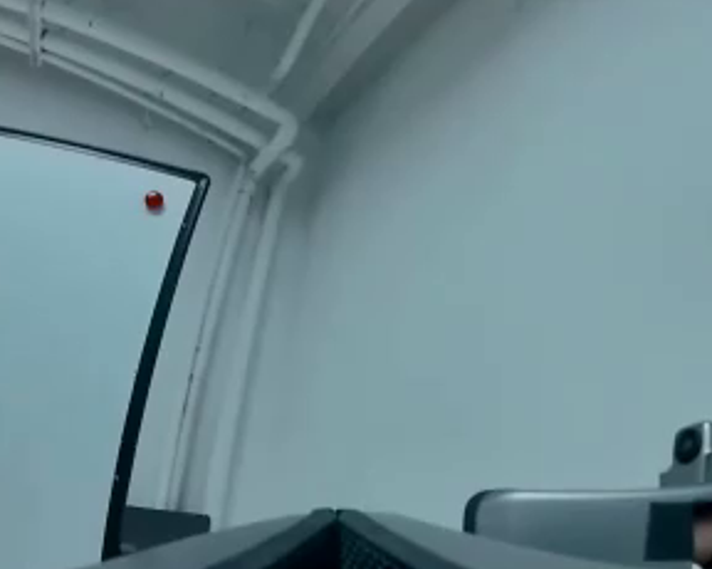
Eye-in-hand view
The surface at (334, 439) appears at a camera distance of 129.9 centimetres.
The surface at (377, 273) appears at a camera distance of 148.4 centimetres.
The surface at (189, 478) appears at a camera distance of 131.5 centimetres.
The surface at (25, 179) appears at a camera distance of 44.3 centimetres.
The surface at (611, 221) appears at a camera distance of 82.5 centimetres.
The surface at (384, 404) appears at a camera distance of 118.4 centimetres.
